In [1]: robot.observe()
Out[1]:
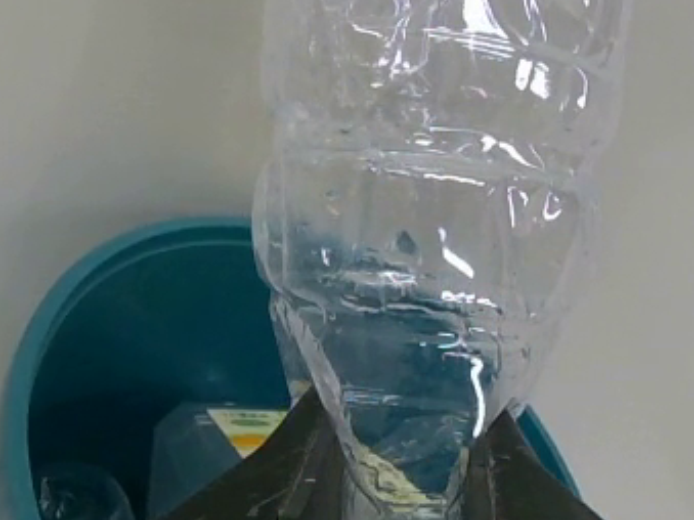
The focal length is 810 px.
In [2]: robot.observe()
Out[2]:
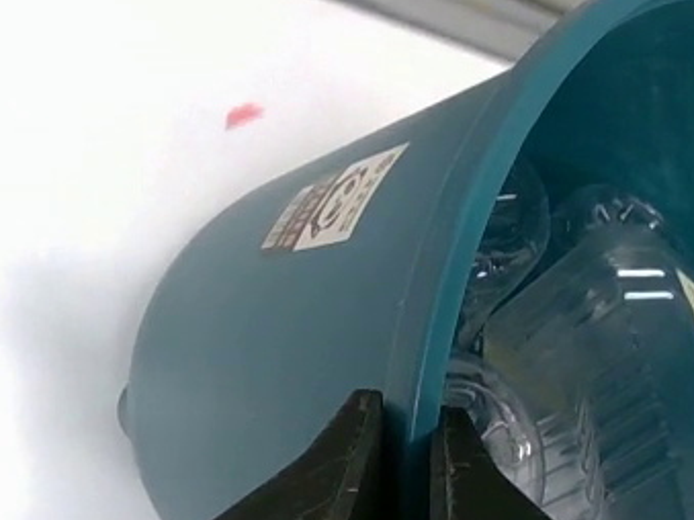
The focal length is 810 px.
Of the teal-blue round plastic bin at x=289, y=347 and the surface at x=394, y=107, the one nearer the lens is the teal-blue round plastic bin at x=289, y=347.
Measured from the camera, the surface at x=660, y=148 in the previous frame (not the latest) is 344 mm away.
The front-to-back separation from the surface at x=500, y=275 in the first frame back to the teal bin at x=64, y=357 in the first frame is 104 mm.
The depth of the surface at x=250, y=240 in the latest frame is 246 mm.
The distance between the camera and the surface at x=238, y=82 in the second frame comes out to 450 mm.
